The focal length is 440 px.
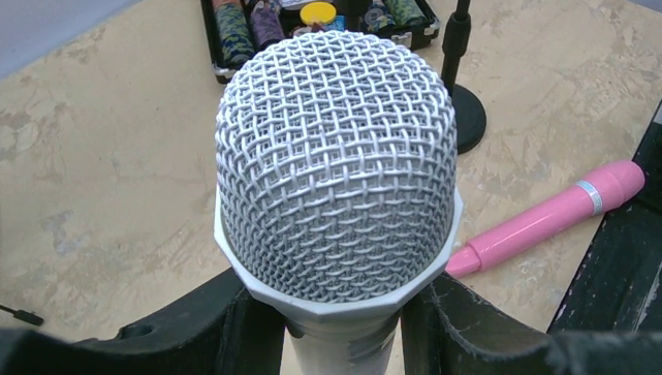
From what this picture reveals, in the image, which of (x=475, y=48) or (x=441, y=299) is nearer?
(x=441, y=299)

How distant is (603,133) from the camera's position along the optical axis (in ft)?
1.650

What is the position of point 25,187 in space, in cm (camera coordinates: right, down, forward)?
(-33.2, -0.1, 51.0)

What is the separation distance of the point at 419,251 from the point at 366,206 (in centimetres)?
1.7

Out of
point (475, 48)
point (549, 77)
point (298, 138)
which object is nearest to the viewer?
point (298, 138)

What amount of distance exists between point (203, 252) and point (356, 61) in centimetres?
40.9

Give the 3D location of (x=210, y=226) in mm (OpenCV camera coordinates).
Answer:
(-123, 40, 469)

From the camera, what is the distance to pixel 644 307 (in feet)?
1.268

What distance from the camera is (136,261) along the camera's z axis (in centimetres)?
45.3

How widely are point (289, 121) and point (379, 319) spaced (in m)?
0.048

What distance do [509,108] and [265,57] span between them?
51.6cm

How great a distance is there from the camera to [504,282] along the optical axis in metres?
0.416

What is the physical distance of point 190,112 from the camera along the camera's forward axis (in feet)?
1.826

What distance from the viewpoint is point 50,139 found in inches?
21.47

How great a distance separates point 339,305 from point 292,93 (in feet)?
0.128

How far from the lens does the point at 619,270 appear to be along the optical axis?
40.9cm

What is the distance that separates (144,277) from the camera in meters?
0.444

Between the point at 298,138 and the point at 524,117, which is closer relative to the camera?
the point at 298,138

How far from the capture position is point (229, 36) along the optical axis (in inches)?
22.16

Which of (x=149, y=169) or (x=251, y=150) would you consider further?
(x=149, y=169)

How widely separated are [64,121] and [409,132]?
59.8 centimetres

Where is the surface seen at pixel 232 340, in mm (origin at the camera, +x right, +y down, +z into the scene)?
(-17, 27, 80)

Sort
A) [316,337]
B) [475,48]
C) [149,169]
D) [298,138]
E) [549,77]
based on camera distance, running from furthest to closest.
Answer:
[475,48] → [549,77] → [149,169] → [316,337] → [298,138]
